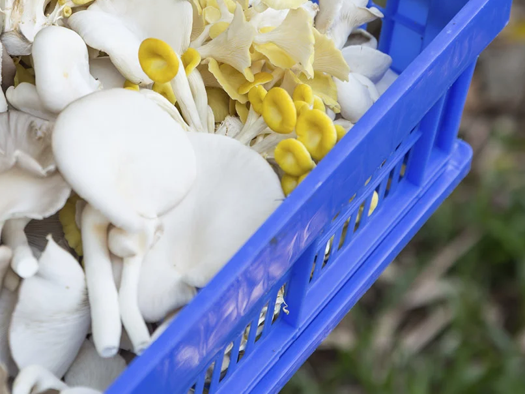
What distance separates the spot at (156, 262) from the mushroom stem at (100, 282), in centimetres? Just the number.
2.6
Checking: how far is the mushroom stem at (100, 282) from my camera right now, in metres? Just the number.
0.566
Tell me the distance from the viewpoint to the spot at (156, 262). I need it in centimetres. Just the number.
57.9
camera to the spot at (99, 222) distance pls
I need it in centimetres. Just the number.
57.2
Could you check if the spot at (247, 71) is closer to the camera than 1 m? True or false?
True.
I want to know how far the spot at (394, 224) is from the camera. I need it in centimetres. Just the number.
67.0
